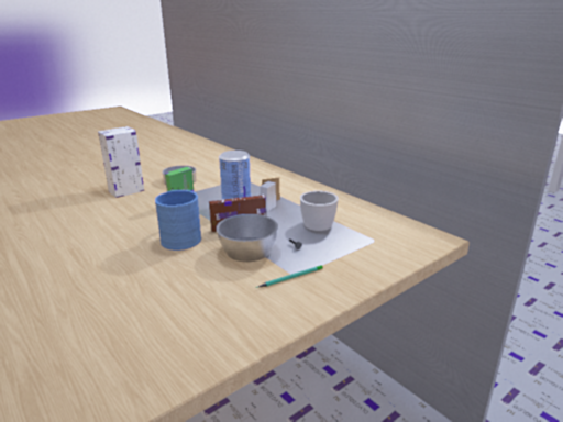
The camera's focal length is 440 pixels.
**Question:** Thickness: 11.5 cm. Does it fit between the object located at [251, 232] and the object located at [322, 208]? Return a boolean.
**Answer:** false

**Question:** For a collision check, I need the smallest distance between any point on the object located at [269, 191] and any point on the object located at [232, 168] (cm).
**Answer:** approximately 2.6 cm

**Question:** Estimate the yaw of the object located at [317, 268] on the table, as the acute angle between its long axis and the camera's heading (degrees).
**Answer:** approximately 61 deg

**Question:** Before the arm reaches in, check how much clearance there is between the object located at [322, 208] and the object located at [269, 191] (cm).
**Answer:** approximately 8.6 cm

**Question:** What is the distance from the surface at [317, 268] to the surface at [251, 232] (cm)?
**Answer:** approximately 16.6 cm

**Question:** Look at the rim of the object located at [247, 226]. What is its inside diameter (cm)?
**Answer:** approximately 10.3 cm

